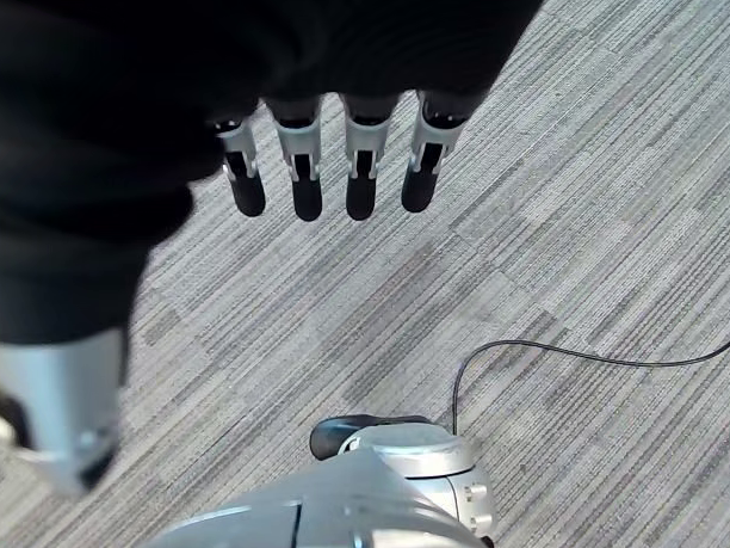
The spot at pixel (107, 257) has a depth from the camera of 10.0 centimetres.
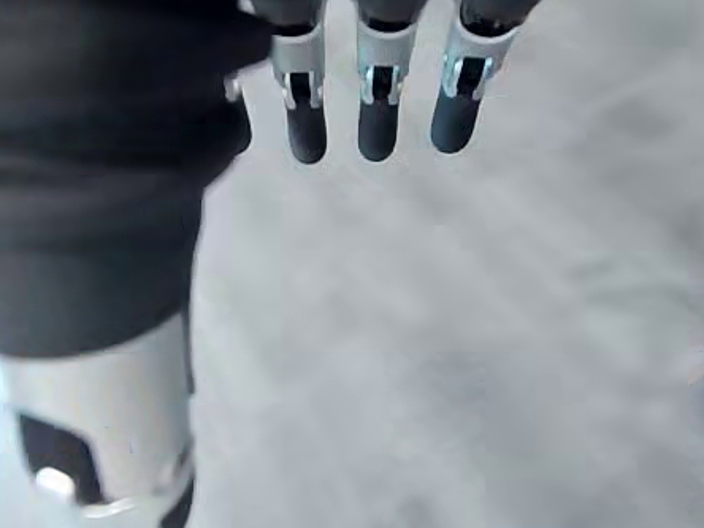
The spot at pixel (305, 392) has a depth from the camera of 67.0 centimetres.
